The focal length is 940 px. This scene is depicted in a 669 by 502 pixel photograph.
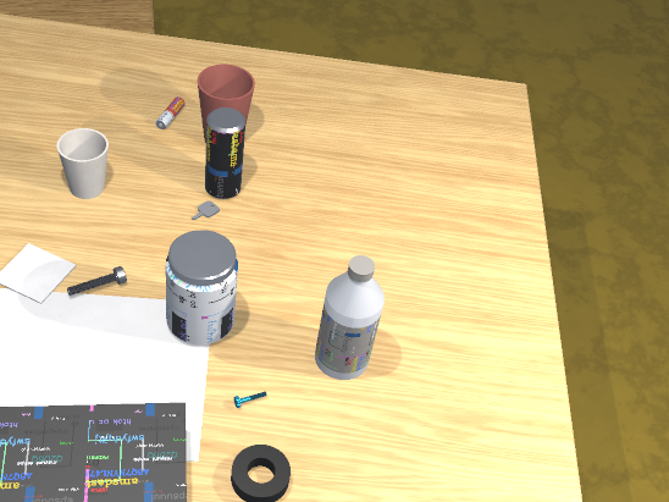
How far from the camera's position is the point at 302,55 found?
5.342ft

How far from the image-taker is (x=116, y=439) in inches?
40.05

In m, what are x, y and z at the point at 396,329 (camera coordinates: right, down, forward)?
(0.082, 0.103, 1.247)

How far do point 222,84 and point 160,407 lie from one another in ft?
1.860

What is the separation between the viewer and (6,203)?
1311 millimetres

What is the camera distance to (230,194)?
4.465 feet

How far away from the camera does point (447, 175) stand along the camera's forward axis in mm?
1465

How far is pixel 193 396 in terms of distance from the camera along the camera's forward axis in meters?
1.136

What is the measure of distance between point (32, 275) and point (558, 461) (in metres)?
0.708

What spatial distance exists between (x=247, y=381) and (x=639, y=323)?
1.464 metres

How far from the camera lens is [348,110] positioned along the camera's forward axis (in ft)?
5.061

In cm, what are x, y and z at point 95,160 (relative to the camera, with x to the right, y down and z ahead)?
(-32.5, -12.3, 127.9)

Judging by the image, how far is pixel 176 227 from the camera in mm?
1320

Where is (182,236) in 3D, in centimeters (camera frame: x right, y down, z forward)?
(-18.4, -1.8, 113.4)

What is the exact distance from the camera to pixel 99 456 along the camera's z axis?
1.001 meters
